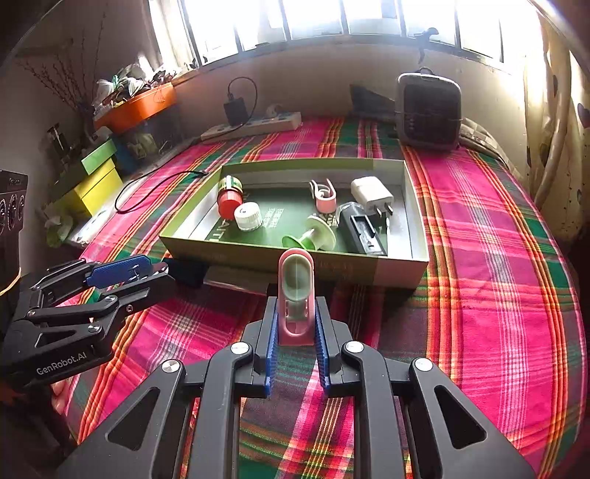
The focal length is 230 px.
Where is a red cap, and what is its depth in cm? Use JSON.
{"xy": [230, 198], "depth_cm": 23.5}
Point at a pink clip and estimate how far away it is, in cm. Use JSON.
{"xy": [295, 303], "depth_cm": 10.5}
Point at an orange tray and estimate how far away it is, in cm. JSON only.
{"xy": [121, 118], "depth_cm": 41.5}
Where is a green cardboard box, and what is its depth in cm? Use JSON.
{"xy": [281, 175], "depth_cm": 28.1}
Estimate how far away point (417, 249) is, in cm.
16.8
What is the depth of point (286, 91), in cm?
47.8
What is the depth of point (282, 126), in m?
0.45
